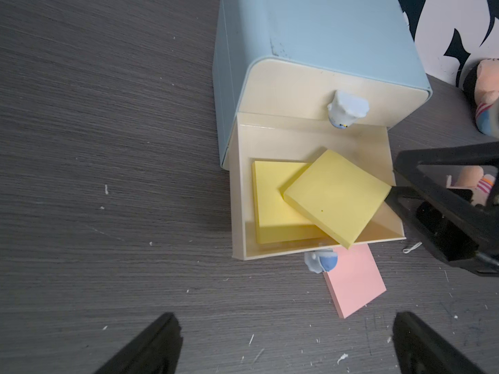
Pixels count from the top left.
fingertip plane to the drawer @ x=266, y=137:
175 millimetres
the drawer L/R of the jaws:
left
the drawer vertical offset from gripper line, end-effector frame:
33 millimetres up
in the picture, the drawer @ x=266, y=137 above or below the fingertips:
above
